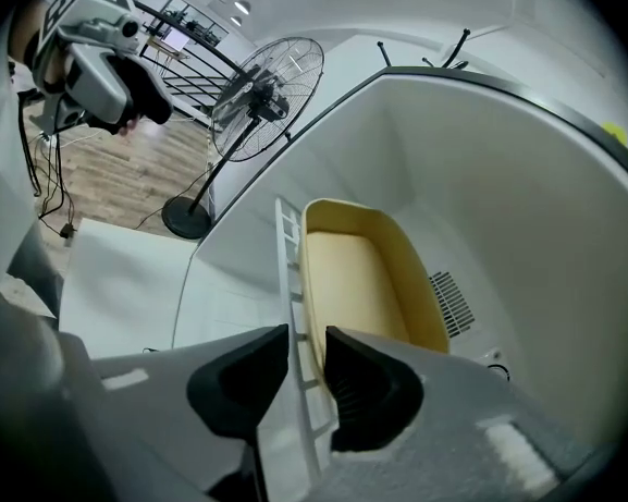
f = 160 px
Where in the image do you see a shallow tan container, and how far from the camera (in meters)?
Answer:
<359, 280>, 0.159 m
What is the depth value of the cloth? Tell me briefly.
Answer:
I can't spot any cloth.
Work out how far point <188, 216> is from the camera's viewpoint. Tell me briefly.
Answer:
It's 1.063 m away.
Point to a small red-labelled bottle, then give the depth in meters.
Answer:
I'd need a view that shows the small red-labelled bottle, and this one doesn't.
